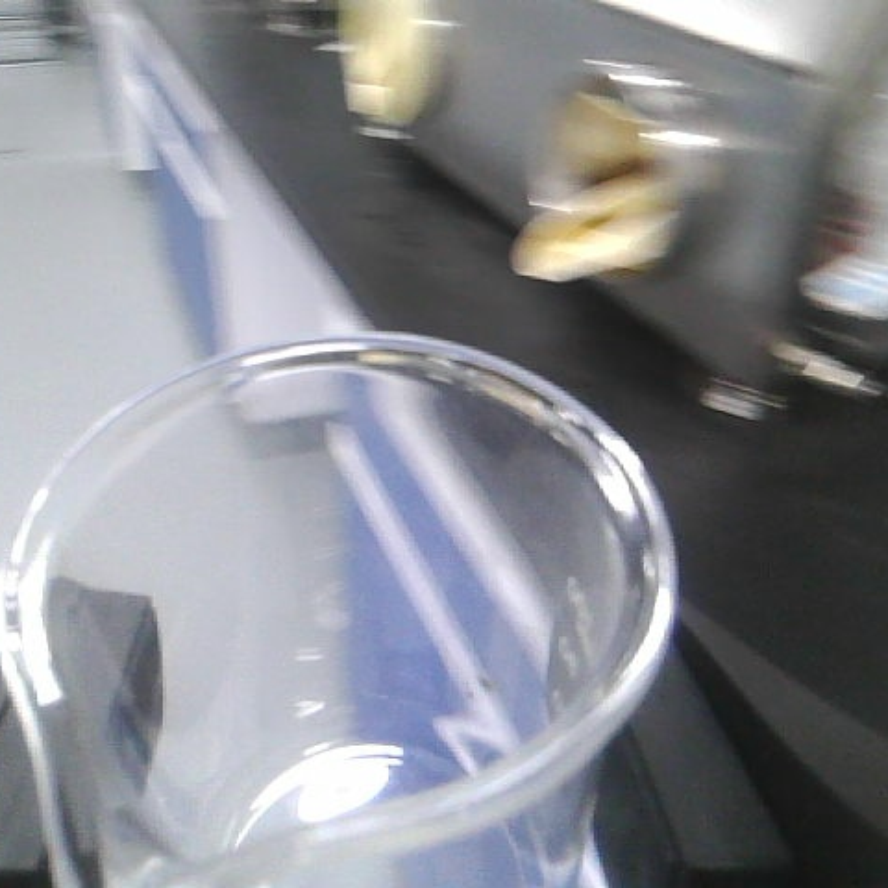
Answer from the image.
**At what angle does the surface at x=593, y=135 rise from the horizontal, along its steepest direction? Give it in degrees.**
~87 degrees

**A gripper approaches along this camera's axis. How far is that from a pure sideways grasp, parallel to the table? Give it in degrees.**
~38 degrees

